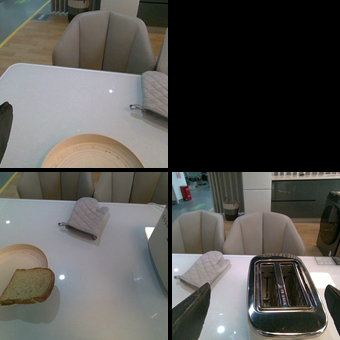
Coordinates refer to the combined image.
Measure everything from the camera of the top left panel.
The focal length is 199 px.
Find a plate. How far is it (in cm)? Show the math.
Location: (79, 161)
Opposite edges: (45, 159), (138, 159)
Apparent size = 138 - 45 = 93 px
Real size ≈ 19.8 cm
Depth = focal length · real size / apparent size = 199 · 19.8 / 93 = 42.4 cm
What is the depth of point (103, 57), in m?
0.889
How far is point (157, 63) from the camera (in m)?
0.845
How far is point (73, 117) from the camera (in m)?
0.575
